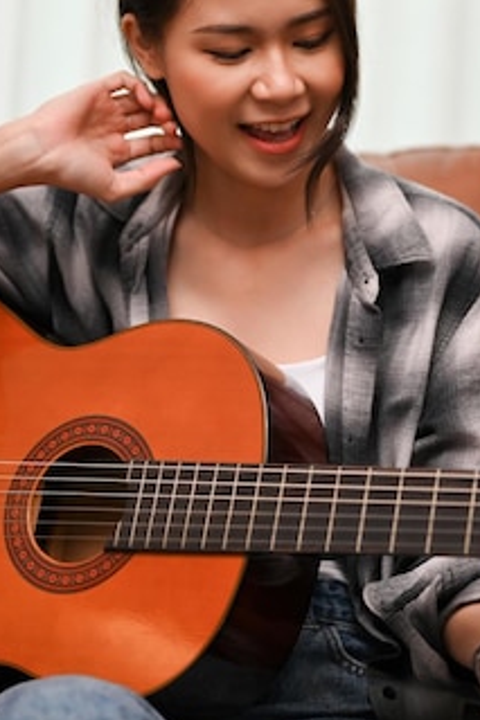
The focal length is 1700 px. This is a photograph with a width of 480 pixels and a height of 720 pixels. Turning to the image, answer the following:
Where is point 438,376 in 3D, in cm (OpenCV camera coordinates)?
(19, 2, 163)

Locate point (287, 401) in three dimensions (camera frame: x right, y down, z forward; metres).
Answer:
(0.04, 0.04, 1.52)

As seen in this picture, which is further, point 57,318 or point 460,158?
point 460,158

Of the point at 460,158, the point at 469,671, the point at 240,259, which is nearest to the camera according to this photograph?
the point at 469,671

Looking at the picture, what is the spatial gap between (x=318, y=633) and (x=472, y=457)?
0.21m

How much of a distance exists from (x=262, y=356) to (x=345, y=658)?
29 centimetres

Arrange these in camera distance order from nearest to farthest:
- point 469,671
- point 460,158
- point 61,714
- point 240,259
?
1. point 61,714
2. point 469,671
3. point 240,259
4. point 460,158

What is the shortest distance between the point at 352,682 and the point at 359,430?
23 cm

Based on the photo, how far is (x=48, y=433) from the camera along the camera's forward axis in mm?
1572

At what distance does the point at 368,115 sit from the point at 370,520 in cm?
125

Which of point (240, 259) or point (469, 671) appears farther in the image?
point (240, 259)

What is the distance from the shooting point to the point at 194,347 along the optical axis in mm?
1539

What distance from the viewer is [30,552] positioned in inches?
59.8

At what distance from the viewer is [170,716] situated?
149 cm

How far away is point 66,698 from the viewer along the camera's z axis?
4.15 feet

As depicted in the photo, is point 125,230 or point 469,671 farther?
point 125,230

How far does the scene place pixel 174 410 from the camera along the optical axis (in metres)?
1.52

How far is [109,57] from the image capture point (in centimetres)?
255

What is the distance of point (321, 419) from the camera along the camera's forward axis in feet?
5.22

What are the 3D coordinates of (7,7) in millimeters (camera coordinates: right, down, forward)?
(-349, -529, 2534)

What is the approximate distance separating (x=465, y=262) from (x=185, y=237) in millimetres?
311

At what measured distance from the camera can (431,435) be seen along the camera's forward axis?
1.63 metres

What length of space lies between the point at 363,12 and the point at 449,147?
0.39m
